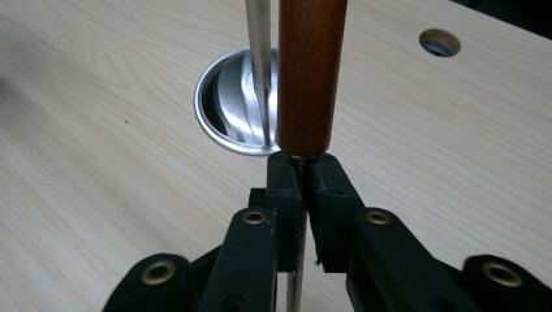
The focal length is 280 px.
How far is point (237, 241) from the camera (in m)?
0.063
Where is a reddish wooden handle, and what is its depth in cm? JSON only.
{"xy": [311, 17], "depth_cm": 7.3}
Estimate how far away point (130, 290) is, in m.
0.053
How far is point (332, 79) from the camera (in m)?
0.082
